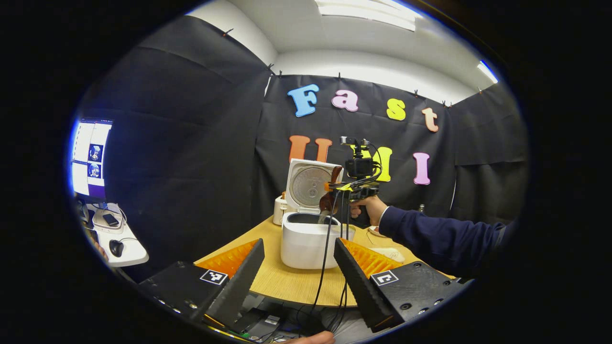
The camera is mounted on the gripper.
nearer item, the spot at <382, 118> vs the white rice cooker near <306, 241>: The white rice cooker near <306, 241>
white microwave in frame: 0
depth of the spot at <300, 81>: 44.8 inches
small white container (x, y): <279, 207>
